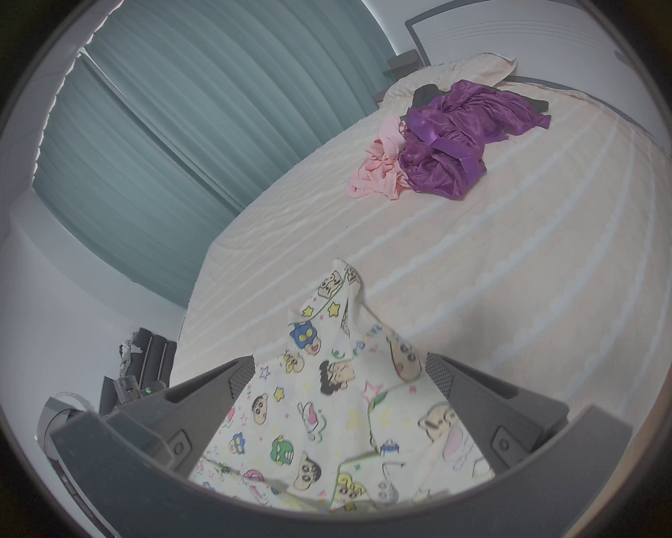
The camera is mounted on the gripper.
depth from camera for the spot at [183, 266]
About 1.580 metres.
depth from camera for the spot at [244, 297]
About 0.460 metres.
depth from camera for the spot at [320, 213]
About 0.471 metres.
depth from camera for the spot at [252, 174]
About 1.227 metres.
depth from camera for the spot at [301, 190]
About 0.669 metres.
depth from camera for the spot at [306, 266]
About 0.380 metres.
what is distance of the spot at [193, 172] to the camera
The depth is 1.070 metres.
Compute the norm of the vector from the spot at [193, 172] to the spot at [306, 266].
Looks like 1.454 metres.
